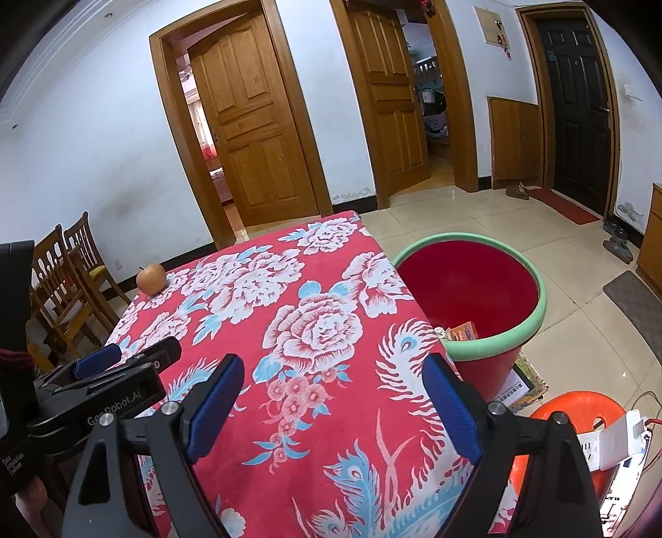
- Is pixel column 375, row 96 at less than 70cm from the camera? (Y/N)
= N
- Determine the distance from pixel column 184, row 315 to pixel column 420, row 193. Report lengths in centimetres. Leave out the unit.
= 219.1
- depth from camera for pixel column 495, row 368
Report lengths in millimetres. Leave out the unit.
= 266
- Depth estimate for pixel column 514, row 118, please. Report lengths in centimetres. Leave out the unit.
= 144.5
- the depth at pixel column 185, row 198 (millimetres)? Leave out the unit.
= 1654
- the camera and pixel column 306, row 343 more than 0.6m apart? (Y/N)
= N
